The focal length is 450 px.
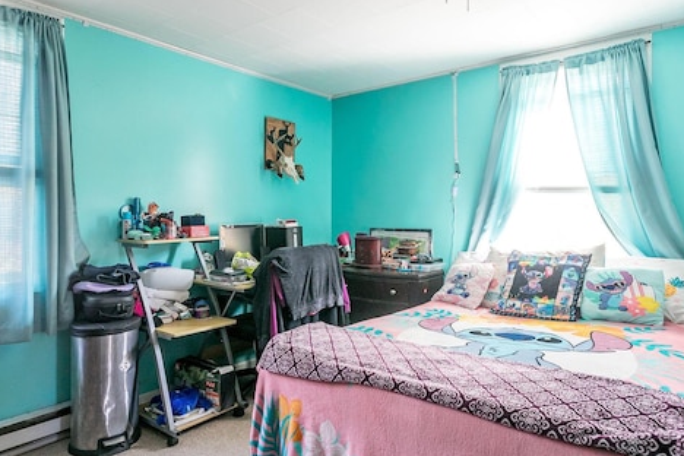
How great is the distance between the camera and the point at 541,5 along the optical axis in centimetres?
247

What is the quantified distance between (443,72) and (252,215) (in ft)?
6.61

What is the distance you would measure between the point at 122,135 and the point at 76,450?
6.04 feet

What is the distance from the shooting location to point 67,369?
8.85 feet

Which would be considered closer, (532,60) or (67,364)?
(67,364)

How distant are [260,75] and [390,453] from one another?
10.5ft

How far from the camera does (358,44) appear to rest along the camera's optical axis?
10.2 feet

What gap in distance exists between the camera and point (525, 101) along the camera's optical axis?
326cm

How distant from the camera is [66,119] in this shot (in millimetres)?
2545

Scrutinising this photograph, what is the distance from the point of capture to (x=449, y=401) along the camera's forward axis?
4.33 feet

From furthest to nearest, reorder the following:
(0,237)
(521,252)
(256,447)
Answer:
(521,252) → (0,237) → (256,447)

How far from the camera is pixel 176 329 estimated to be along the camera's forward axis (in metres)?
2.73

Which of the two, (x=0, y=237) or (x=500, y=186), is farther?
(x=500, y=186)

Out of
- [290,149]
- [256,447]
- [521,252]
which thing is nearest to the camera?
[256,447]

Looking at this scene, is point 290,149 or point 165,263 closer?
point 165,263

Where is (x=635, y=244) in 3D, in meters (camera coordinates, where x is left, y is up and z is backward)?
(-1.90, -0.10, -2.86)

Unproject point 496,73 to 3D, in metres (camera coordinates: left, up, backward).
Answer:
(-1.22, 1.22, -3.46)

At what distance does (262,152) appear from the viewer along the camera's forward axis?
379 centimetres

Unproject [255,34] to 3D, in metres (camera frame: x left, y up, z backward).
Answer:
(0.58, 1.29, -2.93)

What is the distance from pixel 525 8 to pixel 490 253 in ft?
5.21

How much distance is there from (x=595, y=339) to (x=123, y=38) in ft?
10.6

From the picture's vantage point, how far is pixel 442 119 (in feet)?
12.3

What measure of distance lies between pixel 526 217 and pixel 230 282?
223 centimetres
